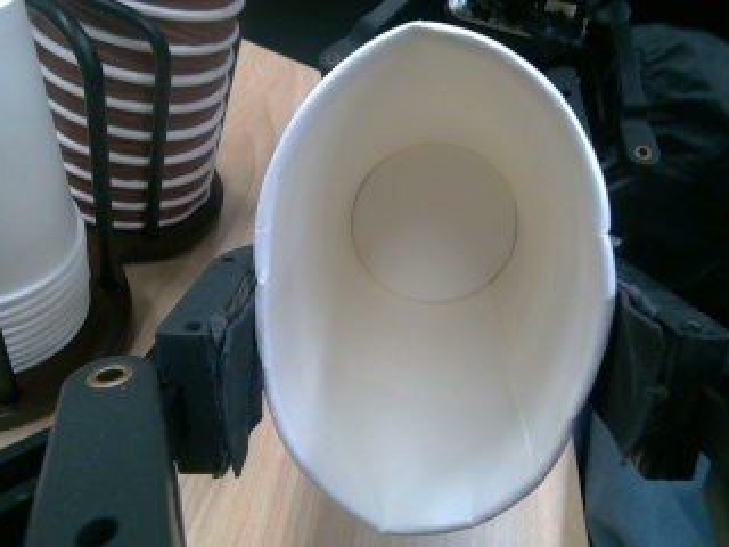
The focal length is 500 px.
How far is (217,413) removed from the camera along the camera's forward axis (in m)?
0.073

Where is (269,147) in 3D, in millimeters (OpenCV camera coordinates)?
(-71, -95, 370)

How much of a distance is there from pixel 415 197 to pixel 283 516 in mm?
141

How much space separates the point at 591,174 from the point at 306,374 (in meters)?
0.062

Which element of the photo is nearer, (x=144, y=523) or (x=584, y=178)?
(x=144, y=523)

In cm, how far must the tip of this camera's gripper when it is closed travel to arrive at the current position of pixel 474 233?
5.1

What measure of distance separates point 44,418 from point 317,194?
16.8 centimetres

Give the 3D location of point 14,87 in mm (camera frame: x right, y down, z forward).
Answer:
(-96, -51, 135)

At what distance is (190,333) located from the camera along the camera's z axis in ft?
0.228

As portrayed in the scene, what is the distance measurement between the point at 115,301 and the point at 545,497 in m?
0.230

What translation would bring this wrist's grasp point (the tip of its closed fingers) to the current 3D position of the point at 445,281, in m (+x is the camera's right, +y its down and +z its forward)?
(0.017, -0.005, 0.050)

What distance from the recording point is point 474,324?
14.4cm

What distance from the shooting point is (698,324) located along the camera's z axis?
70mm

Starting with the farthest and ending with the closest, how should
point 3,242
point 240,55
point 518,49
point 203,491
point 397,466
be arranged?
point 240,55 > point 203,491 > point 518,49 > point 3,242 > point 397,466

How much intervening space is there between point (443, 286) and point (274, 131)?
0.881 ft

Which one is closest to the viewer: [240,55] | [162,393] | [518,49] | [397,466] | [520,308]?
[162,393]

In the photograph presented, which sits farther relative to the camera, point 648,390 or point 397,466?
point 397,466

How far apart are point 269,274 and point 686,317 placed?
0.066 meters

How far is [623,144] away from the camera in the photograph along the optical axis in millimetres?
157

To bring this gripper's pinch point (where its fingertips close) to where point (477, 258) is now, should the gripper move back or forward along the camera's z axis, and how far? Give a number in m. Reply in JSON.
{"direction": "forward", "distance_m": 0.044}

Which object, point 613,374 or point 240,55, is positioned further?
point 240,55

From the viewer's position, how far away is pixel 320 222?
11.5cm

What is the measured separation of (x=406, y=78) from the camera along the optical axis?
0.089m

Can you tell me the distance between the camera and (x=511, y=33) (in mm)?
172

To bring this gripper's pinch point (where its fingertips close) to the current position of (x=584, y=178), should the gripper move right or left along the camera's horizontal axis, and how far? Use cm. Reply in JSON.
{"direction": "right", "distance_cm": 2.6}

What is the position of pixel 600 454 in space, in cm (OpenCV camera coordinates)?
(12.6, 9.7, 26.3)

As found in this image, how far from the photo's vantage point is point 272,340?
86 mm
